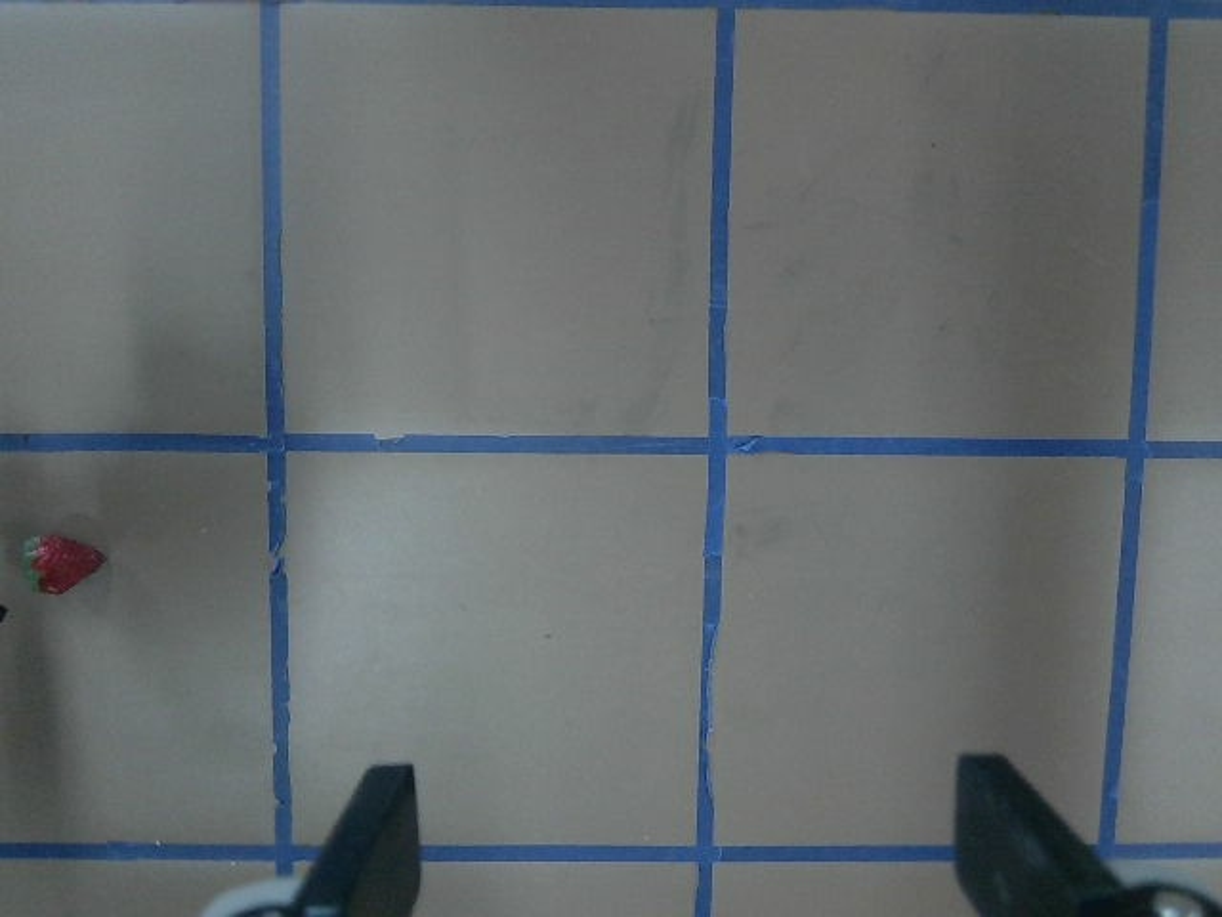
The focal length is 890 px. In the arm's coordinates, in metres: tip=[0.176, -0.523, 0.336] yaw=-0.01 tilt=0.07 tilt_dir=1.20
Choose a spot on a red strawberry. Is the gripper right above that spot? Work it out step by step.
Red strawberry: at (58, 562)
Spot straight below the gripper: (626, 545)
Gap right in the image ≈ -0.300 m
Gap up in the image ≈ 0.000 m
Image right, in the arm's axes = (cos(yaw), sin(yaw)) = (cos(-0.01), sin(-0.01)) = (1.000, -0.010)
Image up, in the arm's axes = (-sin(yaw), cos(yaw)) = (0.010, 1.000)
Move = gap right * image right + gap up * image up = -0.300 * (1.000, -0.010) + 0.000 * (0.010, 1.000) = (-0.300, 0.003) m
Target = tip + move = (0.176, -0.523) + (-0.300, 0.003) = (-0.124, -0.520) m
Distance to move = sqrt((-0.300)^2 + 0.003^2) = 0.300 m
Lined up (within 0.02 m)? 0.300 >= 0.02, so no
